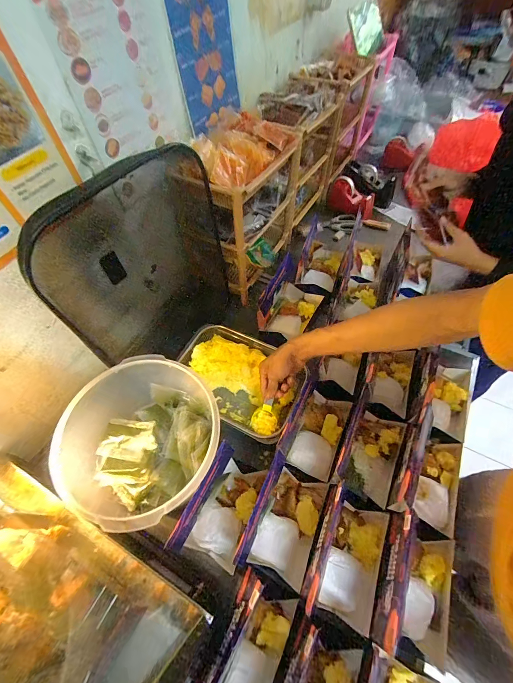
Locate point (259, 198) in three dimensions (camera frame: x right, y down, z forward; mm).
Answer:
(7, -368, 779)

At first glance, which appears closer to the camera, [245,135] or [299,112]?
[245,135]

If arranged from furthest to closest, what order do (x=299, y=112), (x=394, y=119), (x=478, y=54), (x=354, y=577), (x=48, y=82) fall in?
(x=478, y=54) > (x=394, y=119) > (x=299, y=112) > (x=354, y=577) > (x=48, y=82)

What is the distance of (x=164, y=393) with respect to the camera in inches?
24.10

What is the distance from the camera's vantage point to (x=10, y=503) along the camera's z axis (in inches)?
18.54

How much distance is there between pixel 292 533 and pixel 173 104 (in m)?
0.879

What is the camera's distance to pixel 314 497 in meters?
0.591

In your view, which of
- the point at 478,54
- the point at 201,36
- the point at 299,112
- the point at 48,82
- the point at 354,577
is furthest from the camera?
the point at 478,54

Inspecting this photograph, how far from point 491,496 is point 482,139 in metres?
1.237

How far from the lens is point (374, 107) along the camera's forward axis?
1250 millimetres

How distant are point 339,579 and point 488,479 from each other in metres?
0.310

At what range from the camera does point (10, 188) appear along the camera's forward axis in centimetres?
44.2

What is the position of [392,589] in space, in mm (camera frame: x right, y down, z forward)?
(194, 354, 432)

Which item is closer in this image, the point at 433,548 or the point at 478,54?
the point at 433,548

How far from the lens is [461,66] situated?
4.663ft

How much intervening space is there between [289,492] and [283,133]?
0.792 m

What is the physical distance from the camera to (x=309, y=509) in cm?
57.9

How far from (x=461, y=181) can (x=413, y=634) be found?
2.794 ft

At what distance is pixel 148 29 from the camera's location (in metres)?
0.523

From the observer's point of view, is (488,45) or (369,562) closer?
(369,562)

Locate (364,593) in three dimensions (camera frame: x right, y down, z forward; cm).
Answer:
(17.6, 41.2, 49.6)

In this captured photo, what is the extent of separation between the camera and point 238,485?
61.9cm

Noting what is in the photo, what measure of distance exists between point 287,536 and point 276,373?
0.294m
